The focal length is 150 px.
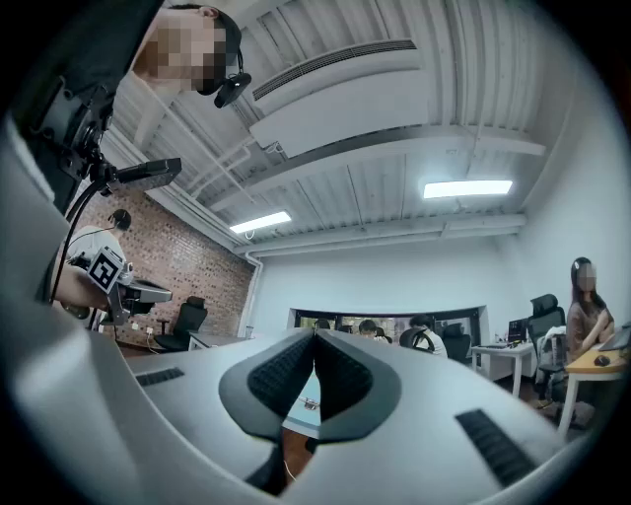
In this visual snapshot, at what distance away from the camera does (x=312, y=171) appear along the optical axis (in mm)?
1405

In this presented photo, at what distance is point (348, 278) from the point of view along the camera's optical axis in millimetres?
2415

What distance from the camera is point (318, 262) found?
2.766 meters

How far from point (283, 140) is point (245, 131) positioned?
1.924 ft

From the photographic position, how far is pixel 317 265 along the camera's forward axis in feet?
9.027

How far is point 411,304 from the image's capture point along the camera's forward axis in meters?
1.844

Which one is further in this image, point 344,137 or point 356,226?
point 356,226

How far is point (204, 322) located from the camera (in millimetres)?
2028

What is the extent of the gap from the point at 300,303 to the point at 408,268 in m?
1.913

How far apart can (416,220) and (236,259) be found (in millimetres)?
3401

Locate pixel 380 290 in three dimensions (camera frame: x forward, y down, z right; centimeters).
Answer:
(212.6, 65.1, 98.0)

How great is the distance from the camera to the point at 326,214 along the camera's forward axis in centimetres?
237.2

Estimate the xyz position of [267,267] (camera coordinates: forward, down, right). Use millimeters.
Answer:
(3170, 430, -1103)

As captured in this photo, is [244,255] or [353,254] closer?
[353,254]

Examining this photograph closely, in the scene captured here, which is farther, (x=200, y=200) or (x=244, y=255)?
(x=244, y=255)

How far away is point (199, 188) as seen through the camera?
1.573 m

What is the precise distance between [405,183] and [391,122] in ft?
3.197

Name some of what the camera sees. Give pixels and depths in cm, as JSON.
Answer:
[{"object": "brick wall", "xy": [188, 261], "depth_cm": 194.0}]
